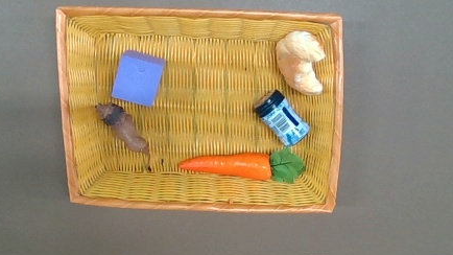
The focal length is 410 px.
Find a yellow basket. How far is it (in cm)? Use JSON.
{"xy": [76, 117], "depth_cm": 58.7}
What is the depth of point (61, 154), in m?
0.647
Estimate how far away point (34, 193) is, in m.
0.658
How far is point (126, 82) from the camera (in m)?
0.566
